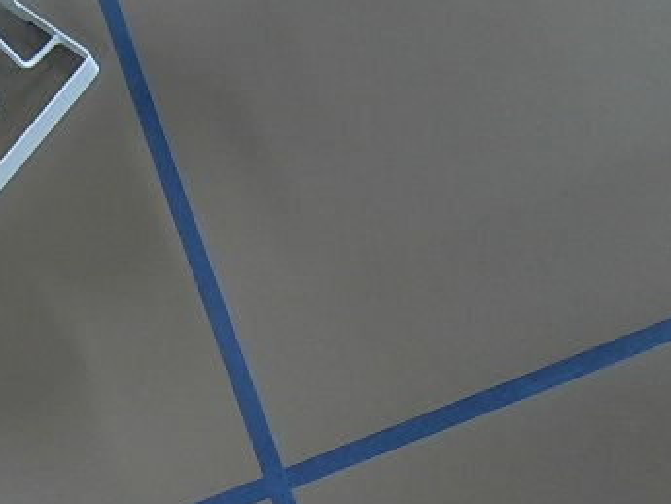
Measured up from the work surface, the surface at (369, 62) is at 0.0 centimetres.
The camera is 40.5 centimetres above the work surface.
